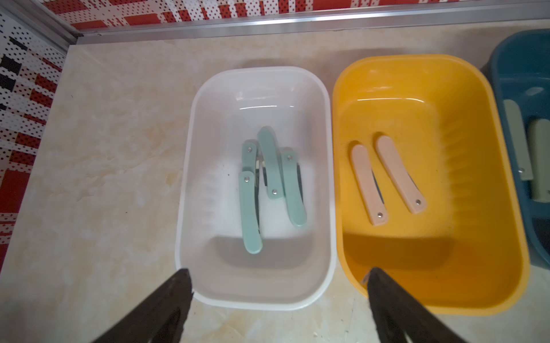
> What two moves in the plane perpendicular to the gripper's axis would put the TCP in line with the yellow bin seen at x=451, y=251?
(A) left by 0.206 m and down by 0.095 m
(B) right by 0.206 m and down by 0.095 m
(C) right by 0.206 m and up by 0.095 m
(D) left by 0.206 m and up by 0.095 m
B
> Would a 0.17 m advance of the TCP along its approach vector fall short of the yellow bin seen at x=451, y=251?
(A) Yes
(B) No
B
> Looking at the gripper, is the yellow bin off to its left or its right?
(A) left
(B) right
B
